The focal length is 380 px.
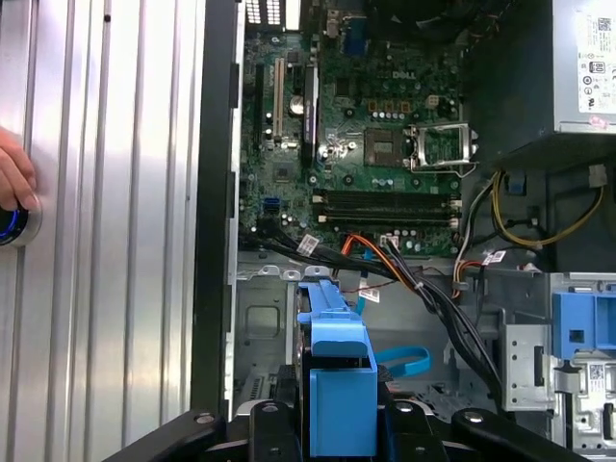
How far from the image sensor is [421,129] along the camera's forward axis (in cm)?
41.5

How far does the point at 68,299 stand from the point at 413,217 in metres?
0.384

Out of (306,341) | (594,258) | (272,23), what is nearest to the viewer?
(306,341)

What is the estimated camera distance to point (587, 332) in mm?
263

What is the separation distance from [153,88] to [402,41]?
277 mm

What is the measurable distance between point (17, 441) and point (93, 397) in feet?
0.286

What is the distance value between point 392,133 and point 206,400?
12.68 inches

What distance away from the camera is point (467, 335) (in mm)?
336

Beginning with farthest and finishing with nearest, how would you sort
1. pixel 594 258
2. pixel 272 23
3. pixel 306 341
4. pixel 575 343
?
pixel 272 23 → pixel 594 258 → pixel 575 343 → pixel 306 341

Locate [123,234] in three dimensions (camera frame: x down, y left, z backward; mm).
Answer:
(-1, 201, -421)

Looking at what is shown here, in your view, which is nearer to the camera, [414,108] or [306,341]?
[306,341]

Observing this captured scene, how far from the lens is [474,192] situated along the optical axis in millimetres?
431

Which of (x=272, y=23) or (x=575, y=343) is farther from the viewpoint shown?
(x=272, y=23)

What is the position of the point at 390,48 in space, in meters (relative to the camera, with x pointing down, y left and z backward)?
(-0.209, -0.095, -0.425)

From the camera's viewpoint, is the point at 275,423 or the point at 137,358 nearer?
the point at 275,423

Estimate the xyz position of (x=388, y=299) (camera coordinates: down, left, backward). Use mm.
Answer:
(73, -93, -431)

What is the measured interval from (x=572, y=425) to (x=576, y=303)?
0.290 feet

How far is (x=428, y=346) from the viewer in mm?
429

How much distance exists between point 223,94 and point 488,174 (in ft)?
1.017

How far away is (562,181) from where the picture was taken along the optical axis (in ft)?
1.345

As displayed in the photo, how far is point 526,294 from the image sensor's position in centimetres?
30.1

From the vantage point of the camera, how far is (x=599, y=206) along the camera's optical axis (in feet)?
1.160

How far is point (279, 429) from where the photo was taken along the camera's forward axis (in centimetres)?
10.1
